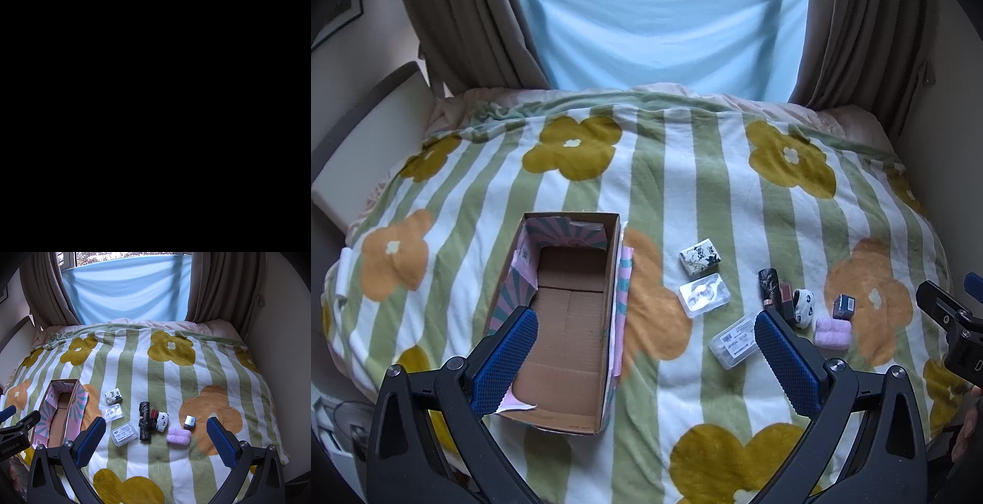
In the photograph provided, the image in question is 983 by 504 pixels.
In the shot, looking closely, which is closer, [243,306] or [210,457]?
[210,457]

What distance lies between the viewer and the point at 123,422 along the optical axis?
15.81 inches

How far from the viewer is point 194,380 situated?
0.457 metres

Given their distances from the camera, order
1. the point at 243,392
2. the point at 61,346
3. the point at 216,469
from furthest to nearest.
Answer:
1. the point at 61,346
2. the point at 243,392
3. the point at 216,469

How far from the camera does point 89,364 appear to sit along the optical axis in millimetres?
522

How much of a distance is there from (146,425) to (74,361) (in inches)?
19.38

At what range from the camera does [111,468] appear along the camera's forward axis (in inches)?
11.91

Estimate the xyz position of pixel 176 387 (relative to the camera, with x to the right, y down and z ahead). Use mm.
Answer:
(85, 28, 458)

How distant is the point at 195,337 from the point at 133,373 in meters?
0.405

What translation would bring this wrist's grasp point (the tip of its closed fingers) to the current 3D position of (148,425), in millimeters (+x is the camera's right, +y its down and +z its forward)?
(-21, 111, 236)

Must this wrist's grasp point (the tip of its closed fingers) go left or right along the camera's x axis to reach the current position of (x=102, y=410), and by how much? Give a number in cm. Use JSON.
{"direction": "left", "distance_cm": 20.2}

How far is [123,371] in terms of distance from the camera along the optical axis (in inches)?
19.88

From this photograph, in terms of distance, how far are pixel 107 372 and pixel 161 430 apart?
0.335 m

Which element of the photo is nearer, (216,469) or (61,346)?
(216,469)

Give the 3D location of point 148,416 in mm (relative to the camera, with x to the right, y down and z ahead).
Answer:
(-21, 119, 383)

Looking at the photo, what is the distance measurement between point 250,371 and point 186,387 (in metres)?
0.394

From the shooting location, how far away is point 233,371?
1.530ft

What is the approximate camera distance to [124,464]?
1.029 feet

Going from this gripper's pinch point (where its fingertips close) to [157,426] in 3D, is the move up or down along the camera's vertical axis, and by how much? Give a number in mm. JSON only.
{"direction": "down", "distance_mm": 113}

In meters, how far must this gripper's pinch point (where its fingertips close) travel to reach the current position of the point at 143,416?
0.273

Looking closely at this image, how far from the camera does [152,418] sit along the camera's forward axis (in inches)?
14.81

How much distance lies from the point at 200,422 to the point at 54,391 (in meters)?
0.625

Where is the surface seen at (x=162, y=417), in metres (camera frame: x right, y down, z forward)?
(0.026, 0.122, 0.380)

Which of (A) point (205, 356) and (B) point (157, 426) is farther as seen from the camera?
(A) point (205, 356)

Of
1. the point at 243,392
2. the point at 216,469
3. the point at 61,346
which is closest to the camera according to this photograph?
the point at 216,469

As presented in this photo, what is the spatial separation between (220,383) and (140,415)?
34.2 cm

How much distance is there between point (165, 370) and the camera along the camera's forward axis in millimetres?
489
